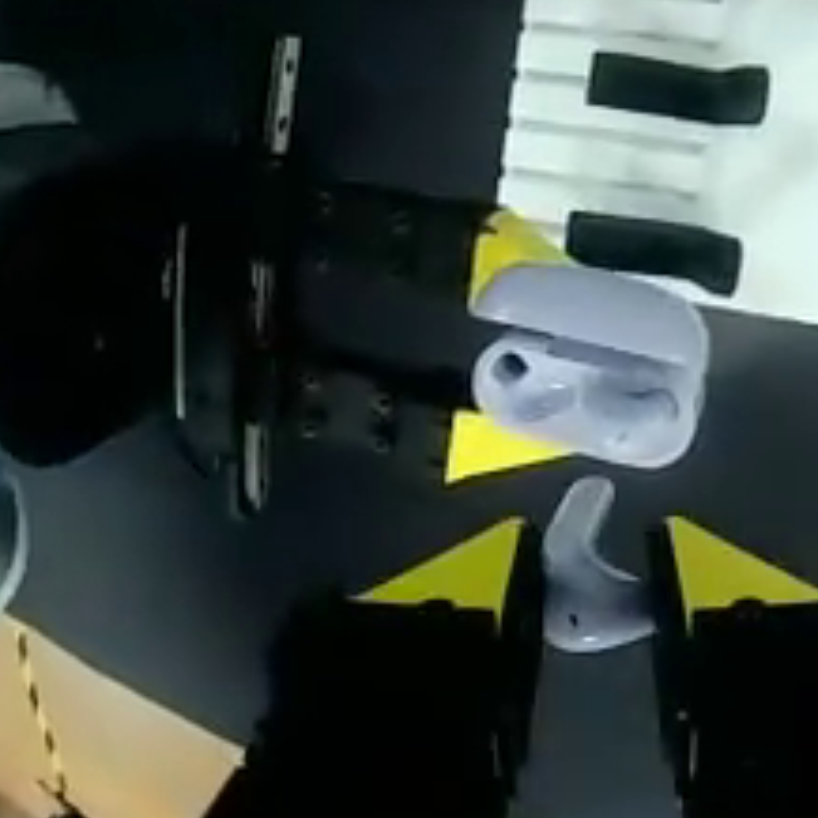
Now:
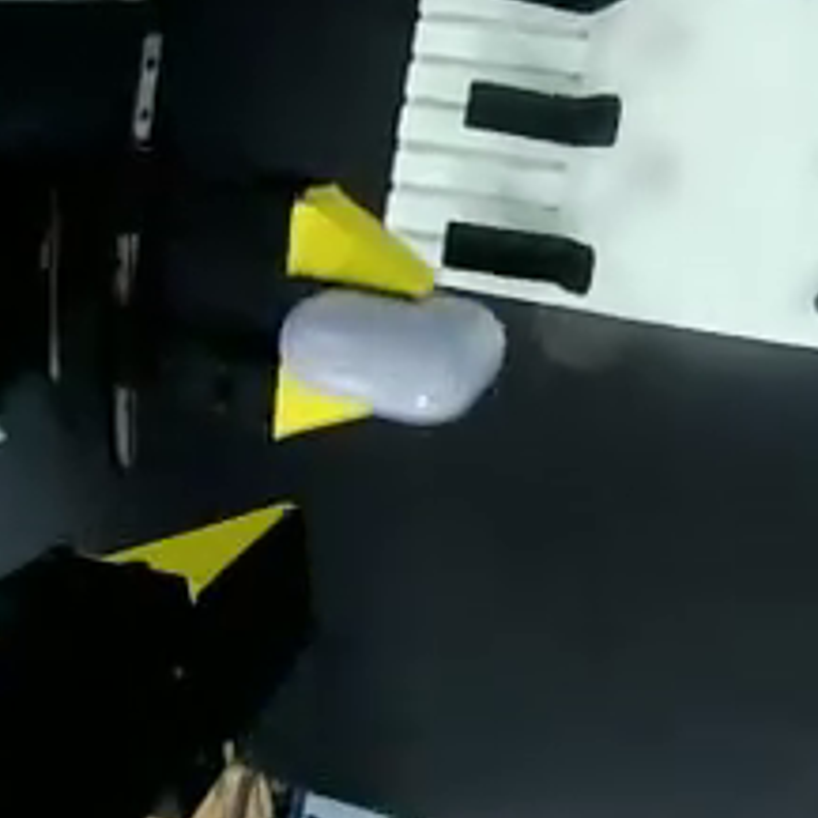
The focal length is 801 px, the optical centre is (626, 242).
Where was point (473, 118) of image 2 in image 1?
[595, 94]
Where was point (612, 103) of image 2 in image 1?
[758, 76]
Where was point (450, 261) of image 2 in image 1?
[574, 256]
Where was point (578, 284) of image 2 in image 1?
[723, 281]
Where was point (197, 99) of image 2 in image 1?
hidden
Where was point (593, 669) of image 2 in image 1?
hidden
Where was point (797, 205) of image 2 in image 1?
out of view
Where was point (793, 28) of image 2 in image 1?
out of view
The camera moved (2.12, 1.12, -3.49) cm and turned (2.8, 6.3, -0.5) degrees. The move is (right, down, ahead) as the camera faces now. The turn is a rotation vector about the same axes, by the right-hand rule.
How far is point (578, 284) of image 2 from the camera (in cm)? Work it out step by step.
Same point in image 1: (723, 281)
Lens distortion: small
Without the rotation = (723, 281) rotated by (-2.8, -6.3, 0.5) degrees = (634, 320)
Disparity in x = 634 - 578 = 56 px
Pixels from centre = 634 - 626 = 8 px
Depth = (focal length · move right - pixels from centre · move ahead) / disparity = (801 · 2.12 - 8 · (-3.49)) / 56 = (1698.12 - (-27.92)) / 56 = 1726.04 / 56 = 30.8 cm
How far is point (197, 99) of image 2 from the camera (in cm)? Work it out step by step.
Same point in image 1: hidden, so can't triangulate
Depth ≈ 36.1 cm
